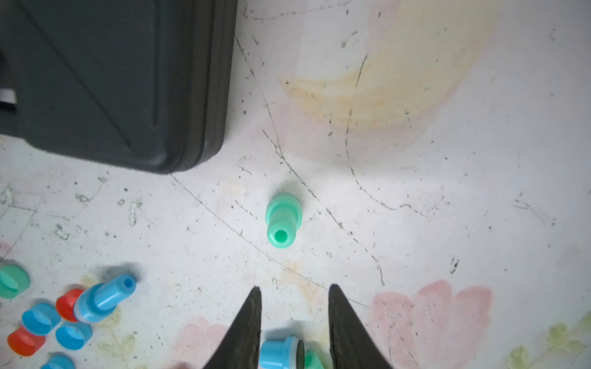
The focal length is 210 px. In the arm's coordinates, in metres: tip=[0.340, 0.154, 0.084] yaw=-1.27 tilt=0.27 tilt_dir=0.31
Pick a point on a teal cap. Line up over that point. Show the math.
Teal cap: at (284, 209)
Where the gripper would land: (294, 230)
Error right in the image ~ -0.006 m
Error up in the image ~ 0.024 m
Image right, in the arm's axes = (cos(yaw), sin(yaw)) = (cos(-1.27), sin(-1.27)) = (0.296, -0.955)
Image up, in the arm's axes = (-sin(yaw), cos(yaw)) = (0.955, 0.296)
Move = error right * image right + error up * image up = -0.006 * (0.296, -0.955) + 0.024 * (0.955, 0.296) = (0.021, 0.013) m
New position = tip + move = (0.340, 0.154) + (0.021, 0.013) = (0.361, 0.167) m
Length of the move = sqrt(0.021**2 + 0.013**2) = 0.025 m
Lined up to begin with (within 0.02 m)? 0.025 >= 0.02, so no
